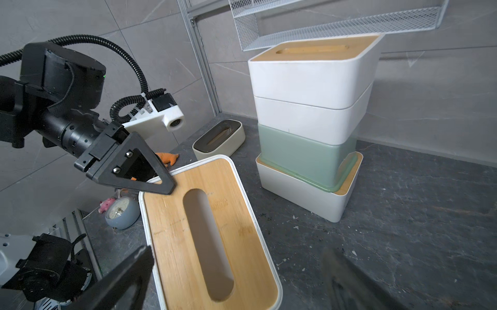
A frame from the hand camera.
Please say if the bamboo-lidded tissue box near (172, 228) is on the left or right of the tool. Answer: Left
Find the distance between the bamboo-lidded tissue box near (172, 228) and the camera. Answer: 19.7 centimetres
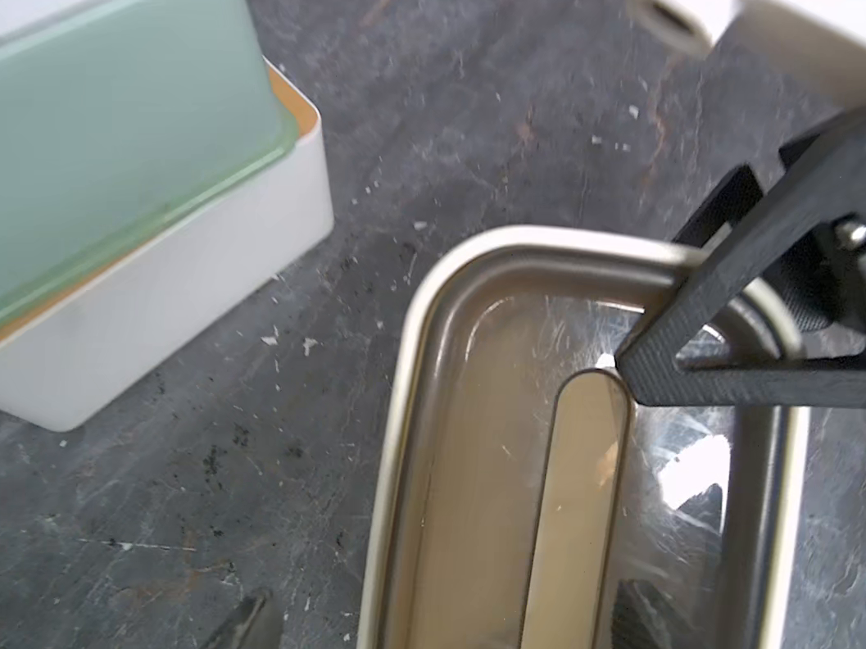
Find the distance between the lid near (477, 483) and the camera. Answer: 17.5 centimetres
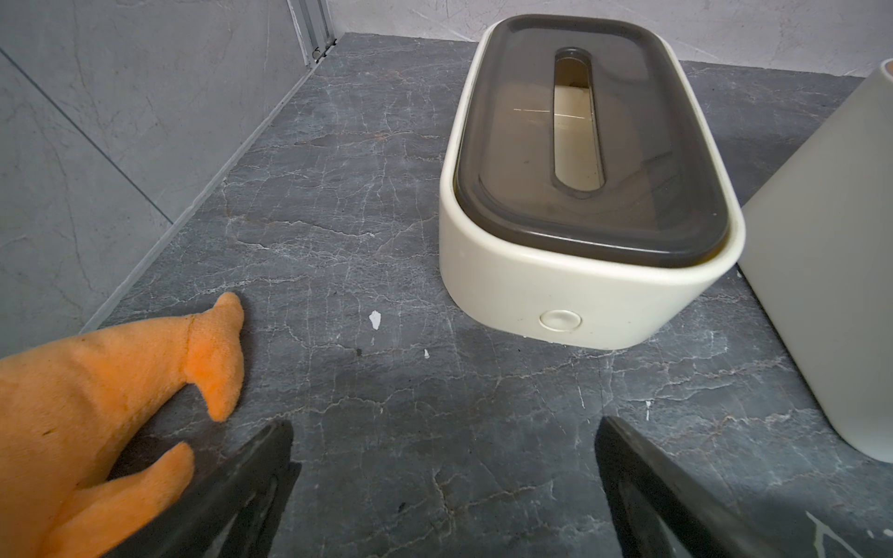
Find the distance between the orange plush toy near (96, 386) and the camera. Answer: 12.0 centimetres
